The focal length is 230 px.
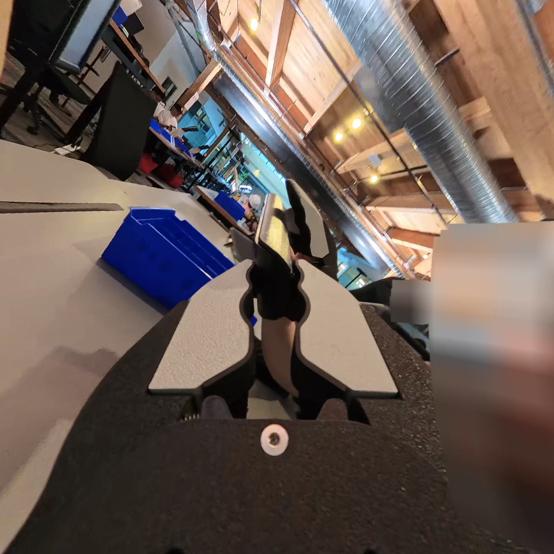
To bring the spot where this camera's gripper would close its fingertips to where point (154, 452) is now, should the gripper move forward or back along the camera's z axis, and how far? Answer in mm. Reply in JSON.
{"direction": "back", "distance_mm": 97}

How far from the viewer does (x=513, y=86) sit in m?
1.71

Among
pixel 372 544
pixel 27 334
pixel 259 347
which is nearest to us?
pixel 372 544

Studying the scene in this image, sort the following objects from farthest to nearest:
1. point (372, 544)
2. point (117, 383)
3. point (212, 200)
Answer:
point (212, 200) > point (117, 383) > point (372, 544)

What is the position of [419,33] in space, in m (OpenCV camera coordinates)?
(1.500, -2.565, 2.444)

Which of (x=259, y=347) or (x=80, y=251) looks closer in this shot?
(x=80, y=251)

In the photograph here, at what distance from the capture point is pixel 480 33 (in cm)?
161.4

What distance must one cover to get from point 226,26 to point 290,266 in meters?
6.70

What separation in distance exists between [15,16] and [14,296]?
2.65 metres

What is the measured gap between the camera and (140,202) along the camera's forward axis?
839mm

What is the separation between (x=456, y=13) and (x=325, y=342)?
272.4cm

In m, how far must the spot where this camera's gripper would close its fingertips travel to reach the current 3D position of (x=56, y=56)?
0.86

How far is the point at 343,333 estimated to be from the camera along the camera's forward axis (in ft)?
0.27

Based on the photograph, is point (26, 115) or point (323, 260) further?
point (26, 115)

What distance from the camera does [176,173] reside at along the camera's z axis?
4.92m

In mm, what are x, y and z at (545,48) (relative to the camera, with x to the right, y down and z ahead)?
(1925, -1635, 1664)

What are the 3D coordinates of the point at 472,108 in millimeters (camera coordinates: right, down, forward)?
(2040, -1754, 2422)

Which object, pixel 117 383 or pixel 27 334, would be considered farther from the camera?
pixel 27 334

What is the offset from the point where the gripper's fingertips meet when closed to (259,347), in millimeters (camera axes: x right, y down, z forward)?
(-37, 165, 371)

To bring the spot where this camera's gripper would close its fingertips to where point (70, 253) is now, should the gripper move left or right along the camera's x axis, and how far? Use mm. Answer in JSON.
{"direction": "left", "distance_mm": 305}

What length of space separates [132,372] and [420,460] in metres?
0.07

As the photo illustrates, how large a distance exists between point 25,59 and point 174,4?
4.97 metres

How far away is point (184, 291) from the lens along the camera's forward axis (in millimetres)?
411

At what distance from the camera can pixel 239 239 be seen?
0.20 meters

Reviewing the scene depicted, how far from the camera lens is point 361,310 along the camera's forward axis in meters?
0.09

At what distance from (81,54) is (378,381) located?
110.8 centimetres

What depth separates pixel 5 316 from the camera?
0.22 meters
